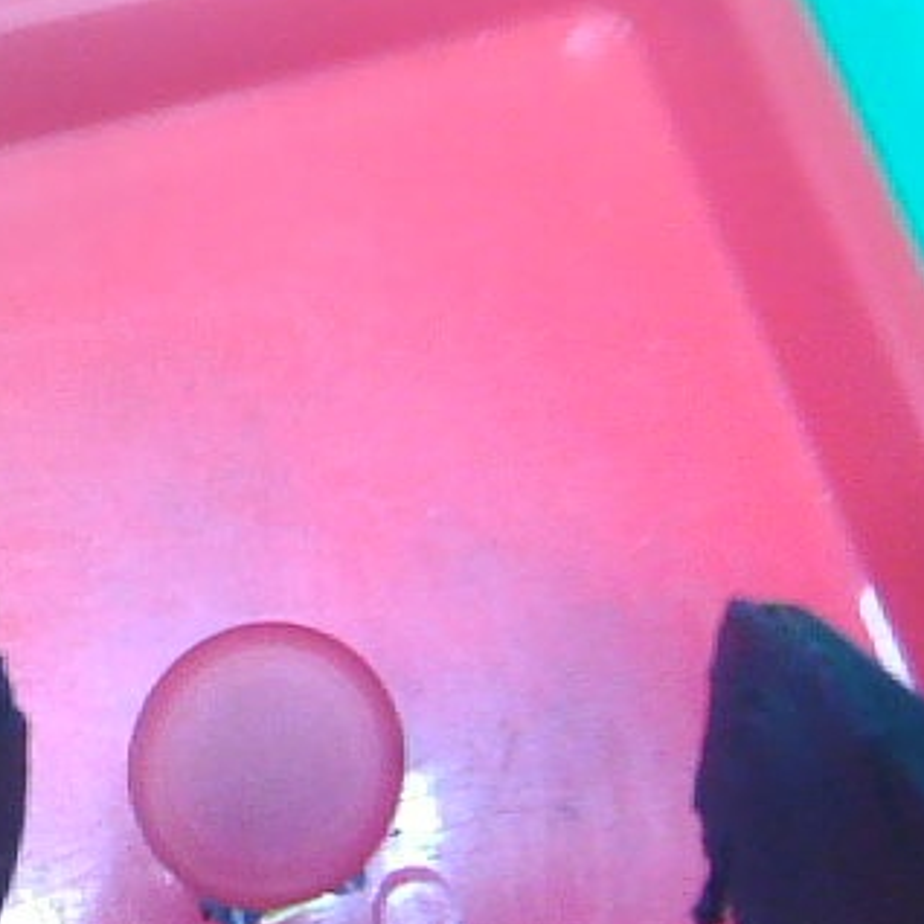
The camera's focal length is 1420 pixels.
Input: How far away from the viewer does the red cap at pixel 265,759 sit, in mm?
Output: 193 millimetres
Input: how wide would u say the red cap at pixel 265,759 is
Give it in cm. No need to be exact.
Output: 4 centimetres
